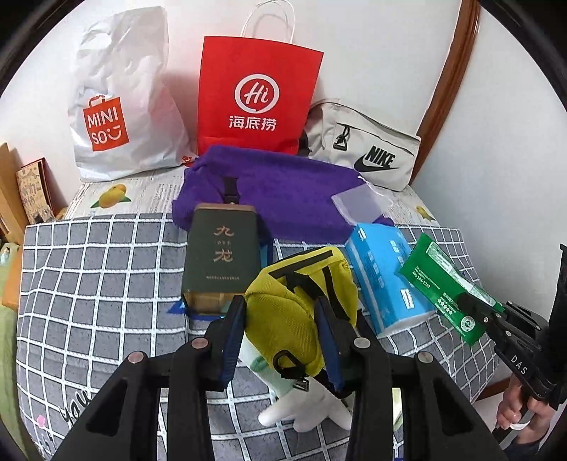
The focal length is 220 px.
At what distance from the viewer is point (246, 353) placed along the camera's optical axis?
0.17 m

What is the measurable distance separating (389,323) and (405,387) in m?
0.19

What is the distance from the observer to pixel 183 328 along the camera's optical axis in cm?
20.5

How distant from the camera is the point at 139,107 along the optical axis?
23.5 centimetres

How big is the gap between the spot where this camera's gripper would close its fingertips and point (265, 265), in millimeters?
160

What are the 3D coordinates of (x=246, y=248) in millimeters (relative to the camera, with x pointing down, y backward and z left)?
(2, -225, 35)

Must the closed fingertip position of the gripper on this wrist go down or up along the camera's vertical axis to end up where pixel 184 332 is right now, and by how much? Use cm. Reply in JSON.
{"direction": "down", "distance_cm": 5.6}

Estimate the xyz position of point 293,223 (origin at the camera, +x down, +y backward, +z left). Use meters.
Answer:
(-0.032, -0.304, -0.019)

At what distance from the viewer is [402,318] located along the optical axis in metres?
0.21

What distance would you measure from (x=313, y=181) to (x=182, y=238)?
0.966ft

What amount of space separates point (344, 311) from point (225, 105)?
40.8 cm

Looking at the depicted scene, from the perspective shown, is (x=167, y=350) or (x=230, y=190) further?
(x=230, y=190)

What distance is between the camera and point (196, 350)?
7.0 centimetres

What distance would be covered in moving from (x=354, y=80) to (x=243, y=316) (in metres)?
0.64

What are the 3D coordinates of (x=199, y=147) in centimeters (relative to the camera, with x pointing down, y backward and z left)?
(-21.4, -41.5, 17.5)

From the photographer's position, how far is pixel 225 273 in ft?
0.65

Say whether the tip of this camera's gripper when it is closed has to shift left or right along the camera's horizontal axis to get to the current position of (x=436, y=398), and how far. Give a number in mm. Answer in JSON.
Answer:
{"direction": "right", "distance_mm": 50}

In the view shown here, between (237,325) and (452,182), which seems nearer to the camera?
(237,325)

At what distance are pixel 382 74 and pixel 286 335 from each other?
0.70m

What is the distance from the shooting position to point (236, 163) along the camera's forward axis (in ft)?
1.35

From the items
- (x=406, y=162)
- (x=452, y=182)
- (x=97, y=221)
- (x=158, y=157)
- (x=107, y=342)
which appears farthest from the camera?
(x=452, y=182)

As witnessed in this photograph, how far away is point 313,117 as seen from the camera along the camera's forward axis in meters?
0.46

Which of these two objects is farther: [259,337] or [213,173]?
[213,173]

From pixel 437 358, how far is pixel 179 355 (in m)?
0.34

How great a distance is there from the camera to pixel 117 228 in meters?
0.25

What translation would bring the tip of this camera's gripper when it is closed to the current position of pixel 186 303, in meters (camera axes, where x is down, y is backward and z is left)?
(0.022, -0.071, 0.095)

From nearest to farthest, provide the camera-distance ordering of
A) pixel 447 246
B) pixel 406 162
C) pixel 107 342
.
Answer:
pixel 107 342 < pixel 447 246 < pixel 406 162
